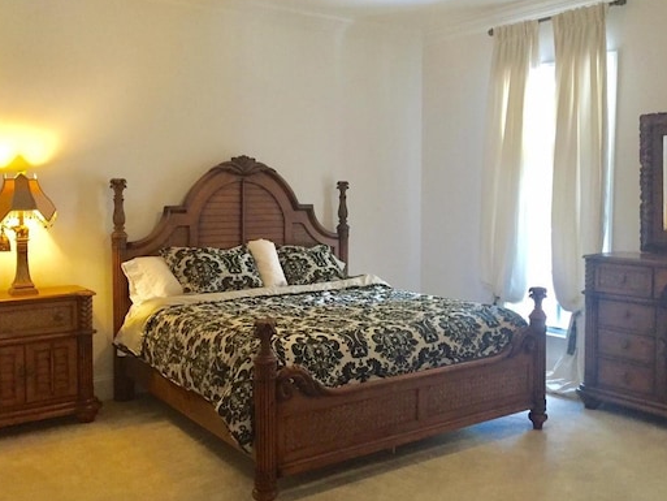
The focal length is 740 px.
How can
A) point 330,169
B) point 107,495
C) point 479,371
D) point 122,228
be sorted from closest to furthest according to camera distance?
1. point 107,495
2. point 479,371
3. point 122,228
4. point 330,169

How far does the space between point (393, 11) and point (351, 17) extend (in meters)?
0.33

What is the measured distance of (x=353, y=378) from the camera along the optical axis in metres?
3.38

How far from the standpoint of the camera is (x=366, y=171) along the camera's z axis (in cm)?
585

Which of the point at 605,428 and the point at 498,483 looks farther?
the point at 605,428

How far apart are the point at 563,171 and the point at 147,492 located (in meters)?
3.21

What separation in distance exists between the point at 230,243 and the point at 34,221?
50.3 inches

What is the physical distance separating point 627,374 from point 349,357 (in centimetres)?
186

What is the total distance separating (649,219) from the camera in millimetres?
4492

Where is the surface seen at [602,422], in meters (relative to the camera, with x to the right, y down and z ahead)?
(1.52, 0.97, 4.21)

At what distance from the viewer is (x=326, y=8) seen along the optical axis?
533cm

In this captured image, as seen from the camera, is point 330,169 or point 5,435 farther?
point 330,169

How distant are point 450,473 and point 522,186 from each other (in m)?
2.42

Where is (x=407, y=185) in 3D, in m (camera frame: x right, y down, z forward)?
(0.61, -0.54, 6.10)

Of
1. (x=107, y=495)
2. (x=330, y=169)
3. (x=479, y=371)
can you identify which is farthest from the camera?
(x=330, y=169)

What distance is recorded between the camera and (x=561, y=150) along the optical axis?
485cm

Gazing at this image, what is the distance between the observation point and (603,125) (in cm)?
467

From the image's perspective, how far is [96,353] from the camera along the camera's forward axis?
4.71m

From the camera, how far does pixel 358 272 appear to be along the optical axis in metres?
5.86

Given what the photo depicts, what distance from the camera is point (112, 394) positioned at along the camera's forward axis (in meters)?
4.72

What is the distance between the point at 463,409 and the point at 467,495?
63 cm

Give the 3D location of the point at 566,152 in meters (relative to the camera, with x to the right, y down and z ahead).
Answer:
(1.52, -0.64, 4.82)
